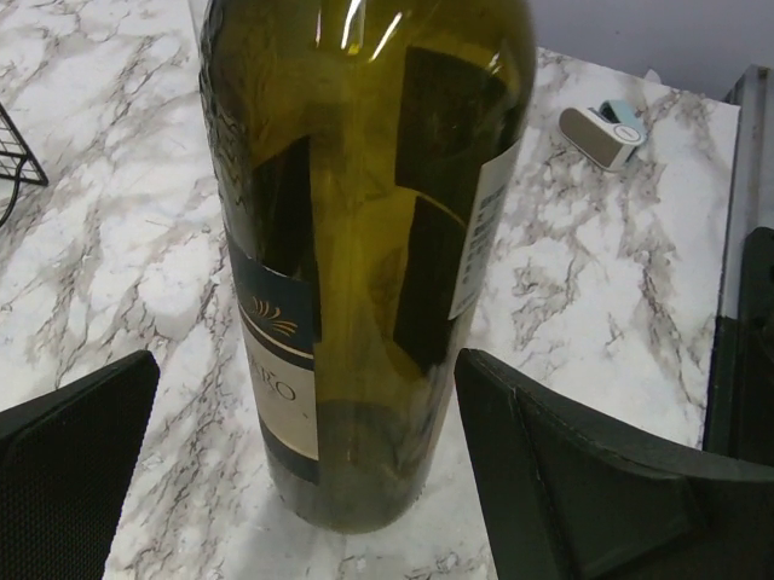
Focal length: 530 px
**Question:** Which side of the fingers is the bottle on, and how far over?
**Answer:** Right by 0.5in.

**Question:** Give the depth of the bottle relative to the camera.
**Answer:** 3.7in.

